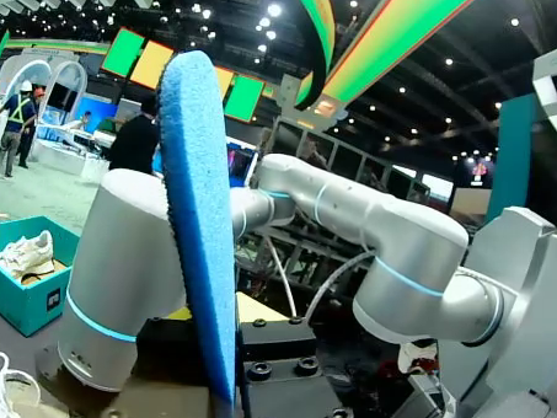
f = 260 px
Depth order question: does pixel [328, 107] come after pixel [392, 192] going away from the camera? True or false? True
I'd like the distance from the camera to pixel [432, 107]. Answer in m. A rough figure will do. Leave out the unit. 5.1
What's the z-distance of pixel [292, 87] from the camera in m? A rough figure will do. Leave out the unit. 6.0
